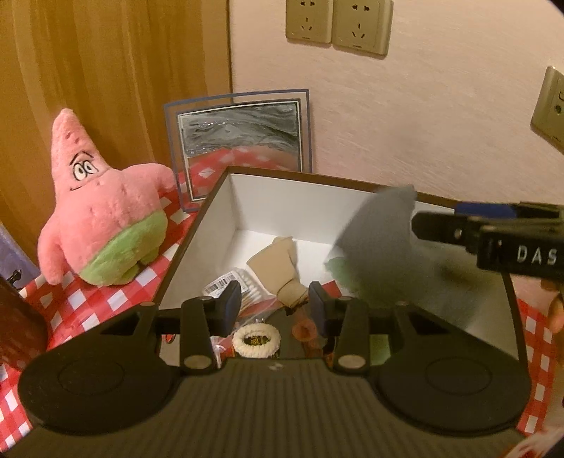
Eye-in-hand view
The picture puts the spot at pixel (410, 38) at a depth of 239 mm.
From the viewpoint of this photo, the spot at pixel (111, 267) is 280 mm away.
The distance between the lens and the spot at pixel (233, 105) is 356 mm.
Of the two, the spot at pixel (77, 216) and the spot at pixel (177, 44), the one nearest the camera is the spot at pixel (77, 216).
Depth-wise, of the spot at pixel (438, 74) and the spot at pixel (401, 132), the nearer is the spot at pixel (438, 74).
The segment joining the spot at pixel (438, 74) and the spot at pixel (410, 38) has a length of 58 mm.
